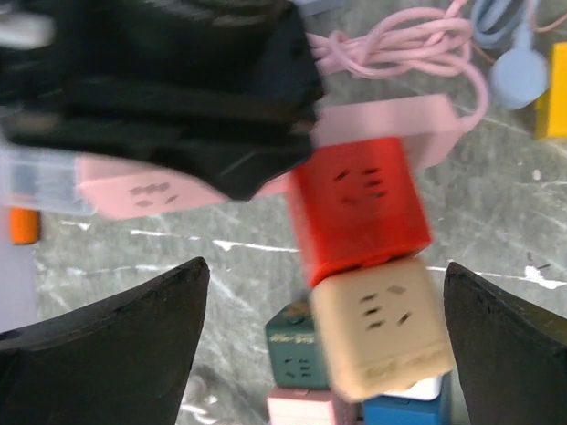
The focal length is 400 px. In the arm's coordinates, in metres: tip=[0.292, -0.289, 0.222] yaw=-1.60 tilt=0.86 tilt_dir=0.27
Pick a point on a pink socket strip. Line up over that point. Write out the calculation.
Pink socket strip: at (131, 189)
Spot straight below the gripper: (347, 256)
Error right in the picture: about -0.105 m
Error up in the picture: about 0.029 m
Picture right, in the arm's axes = (cos(yaw), sin(yaw)) = (cos(-1.60), sin(-1.60)) = (-0.029, -1.000)
Picture up, in the arm's axes = (-sin(yaw), cos(yaw)) = (1.000, -0.029)
Move = error right * picture right + error up * picture up = -0.105 * (-0.029, -1.000) + 0.029 * (1.000, -0.029) = (0.032, 0.104) m
New position = tip + move = (0.292, -0.289) + (0.032, 0.104) = (0.324, -0.185) m
Distance to move = sqrt(0.032^2 + 0.104^2) = 0.109 m
Lined up before moving (within 0.02 m)? 0.109 >= 0.02, so no
